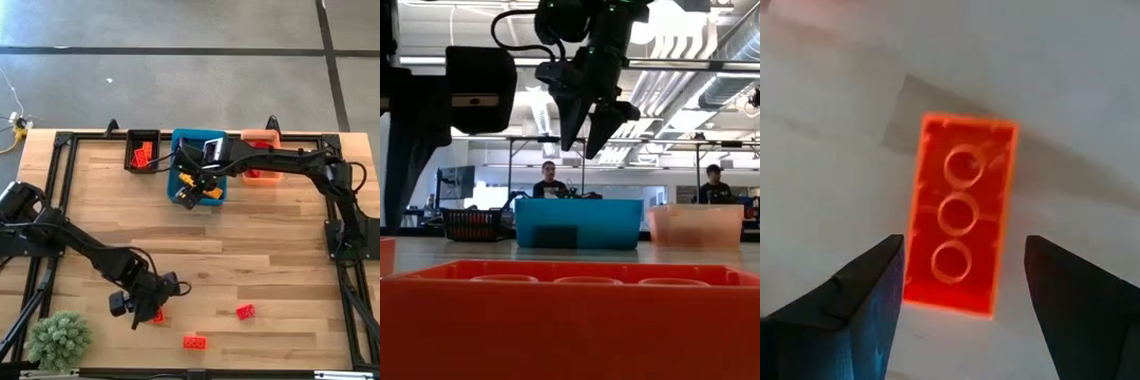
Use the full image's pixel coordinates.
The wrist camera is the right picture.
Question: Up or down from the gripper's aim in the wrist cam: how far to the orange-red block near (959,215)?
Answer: Up by 0.3 inches.

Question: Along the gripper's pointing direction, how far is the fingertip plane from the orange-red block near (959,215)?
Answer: 0.4 inches.

